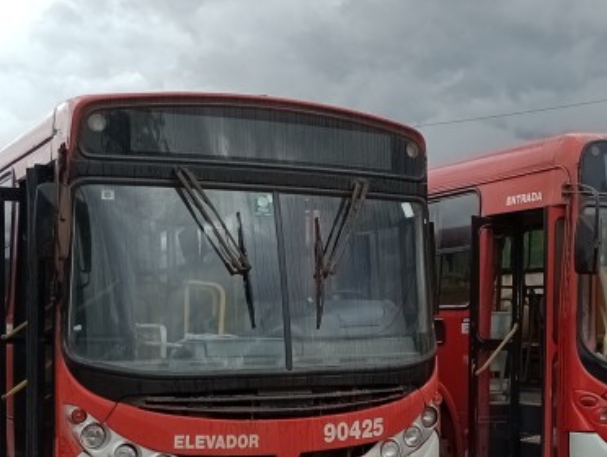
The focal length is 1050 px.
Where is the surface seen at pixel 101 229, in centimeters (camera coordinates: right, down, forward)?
(-111, 0, 586)

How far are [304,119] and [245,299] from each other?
1.24 meters

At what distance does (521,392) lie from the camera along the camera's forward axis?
8.51m

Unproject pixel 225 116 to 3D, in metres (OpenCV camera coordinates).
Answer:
(-0.46, -0.67, 6.27)

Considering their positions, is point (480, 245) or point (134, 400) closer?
point (134, 400)

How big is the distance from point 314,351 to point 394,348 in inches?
24.7

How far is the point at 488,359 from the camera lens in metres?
8.37

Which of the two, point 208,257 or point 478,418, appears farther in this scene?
point 478,418

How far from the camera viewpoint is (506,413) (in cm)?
854

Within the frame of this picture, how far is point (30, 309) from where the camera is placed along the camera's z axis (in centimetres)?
595

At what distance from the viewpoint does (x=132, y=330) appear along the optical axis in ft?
19.0

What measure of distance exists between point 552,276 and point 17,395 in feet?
12.7

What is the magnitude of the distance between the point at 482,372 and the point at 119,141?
3.91 metres

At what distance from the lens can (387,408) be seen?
20.7 ft

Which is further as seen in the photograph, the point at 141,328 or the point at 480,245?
the point at 480,245

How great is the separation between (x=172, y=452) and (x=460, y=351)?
12.5 feet

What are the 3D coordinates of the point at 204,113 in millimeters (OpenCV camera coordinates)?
(-581, -679, 6217)

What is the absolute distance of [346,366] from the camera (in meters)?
6.18

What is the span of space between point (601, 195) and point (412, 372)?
2187 mm

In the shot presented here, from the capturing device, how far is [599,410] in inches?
289

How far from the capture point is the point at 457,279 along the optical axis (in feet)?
29.5
